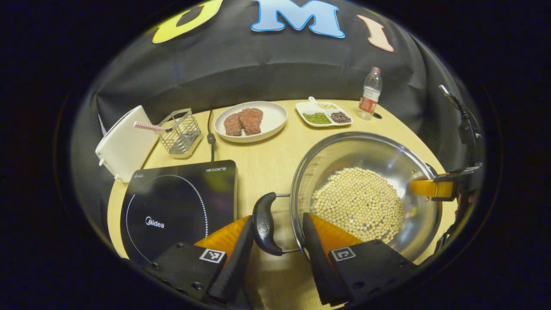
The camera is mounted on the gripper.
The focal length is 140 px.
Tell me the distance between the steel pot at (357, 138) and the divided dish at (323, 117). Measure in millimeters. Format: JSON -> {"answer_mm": 216}
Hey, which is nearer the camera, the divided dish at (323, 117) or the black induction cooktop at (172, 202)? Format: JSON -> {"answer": "black induction cooktop"}
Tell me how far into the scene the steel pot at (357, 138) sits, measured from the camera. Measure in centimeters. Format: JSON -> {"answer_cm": 21.6}
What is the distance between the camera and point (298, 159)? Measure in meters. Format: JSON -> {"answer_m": 0.303}
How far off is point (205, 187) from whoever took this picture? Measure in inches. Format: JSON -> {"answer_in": 7.5}
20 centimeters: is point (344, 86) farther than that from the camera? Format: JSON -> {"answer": true}
